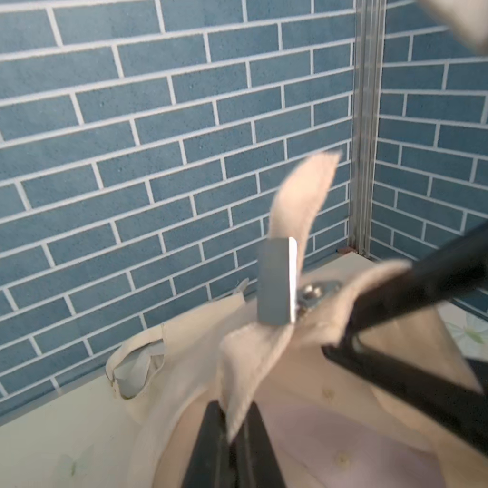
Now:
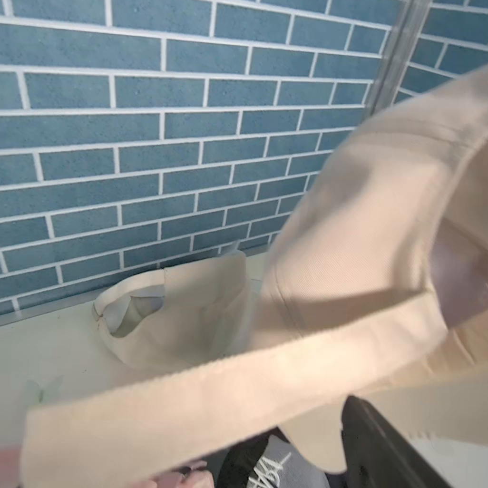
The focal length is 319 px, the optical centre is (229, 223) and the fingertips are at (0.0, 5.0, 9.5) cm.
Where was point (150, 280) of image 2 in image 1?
[148, 338]
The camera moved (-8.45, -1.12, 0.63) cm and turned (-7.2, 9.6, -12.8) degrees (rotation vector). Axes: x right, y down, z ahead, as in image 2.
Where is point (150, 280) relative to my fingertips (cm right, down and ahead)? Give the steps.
In image 1: (148, 338)
Lens distortion: small
With the camera's turn undone = (148, 338) rotated by (7.2, -9.6, 12.8) degrees = (72, 273)
Shift in x = 72 - 150 = -78 px
Pixels from centre = 72 - 229 = -157 px
Depth = (focal length * move right - pixels from centre * move ahead) / shift = (319 * (-8.45) - (-157) * 0.63) / (-78) = (-2695.55 - (-98.91)) / (-78) = -2596.64 / (-78) = 33.3 cm
Right of the camera: about -8.2 cm
Down from the camera: about 5.6 cm
Offset = (right, down, depth) - fingertips = (-8.2, 5.6, 33.3) - (0.0, 5.0, 9.5) = (-8.2, 0.6, 23.8) cm
Between the fingers? no
